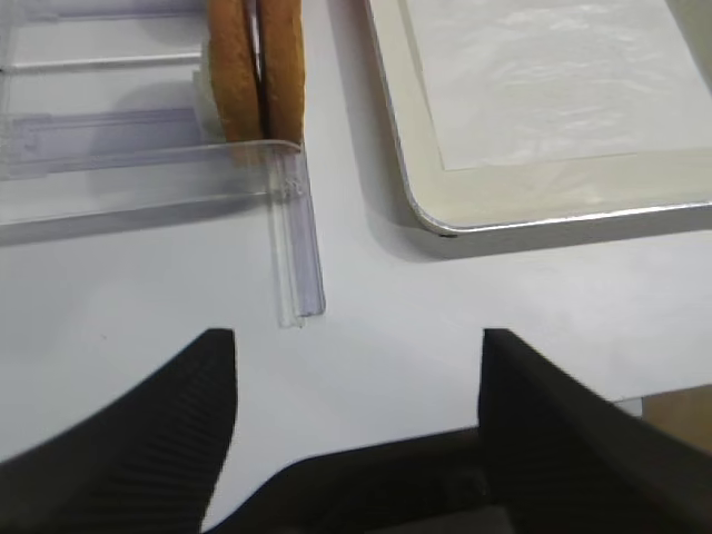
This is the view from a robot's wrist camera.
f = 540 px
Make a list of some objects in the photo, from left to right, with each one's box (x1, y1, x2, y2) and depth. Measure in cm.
brown bread slice: [208, 0, 265, 142], 24.2 cm
brown bread slice: [258, 0, 306, 145], 24.4 cm
metal tray: [366, 0, 712, 235], 33.2 cm
white paper sheet: [407, 0, 712, 170], 37.3 cm

